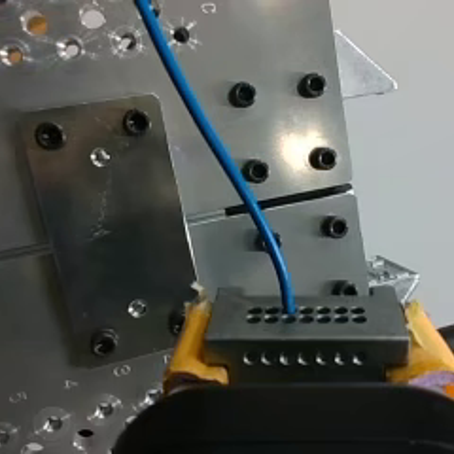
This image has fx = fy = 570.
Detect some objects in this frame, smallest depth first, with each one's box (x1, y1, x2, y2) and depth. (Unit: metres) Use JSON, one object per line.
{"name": "small rectangular metal plate", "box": [204, 288, 409, 382], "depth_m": 0.112}
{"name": "black hex screw", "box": [34, 123, 66, 151], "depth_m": 0.204}
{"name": "black hex screw", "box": [123, 110, 151, 136], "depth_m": 0.212}
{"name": "small rectangular metal plate", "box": [21, 96, 195, 365], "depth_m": 0.216}
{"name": "black hex screw", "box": [91, 329, 119, 358], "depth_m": 0.223}
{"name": "black hex screw", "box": [229, 81, 257, 108], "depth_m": 0.226}
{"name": "black hex screw", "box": [168, 310, 185, 337], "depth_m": 0.230}
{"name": "black hex screw", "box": [242, 159, 269, 183], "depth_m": 0.233}
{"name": "black hex screw", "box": [299, 74, 327, 98], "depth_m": 0.234}
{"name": "small rectangular metal plate", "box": [189, 193, 367, 297], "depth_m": 0.235}
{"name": "black hex screw", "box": [308, 148, 339, 170], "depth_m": 0.241}
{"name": "black hex screw", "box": [322, 216, 350, 238], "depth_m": 0.246}
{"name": "black hex screw", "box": [333, 280, 359, 297], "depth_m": 0.251}

